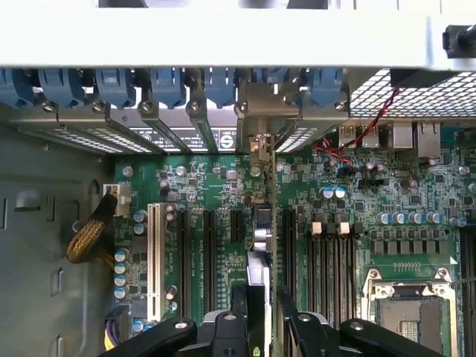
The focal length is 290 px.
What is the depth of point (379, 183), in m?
0.225
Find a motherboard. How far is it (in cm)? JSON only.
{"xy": [369, 239], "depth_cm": 23.2}
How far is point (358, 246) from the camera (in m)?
0.231
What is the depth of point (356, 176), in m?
0.233
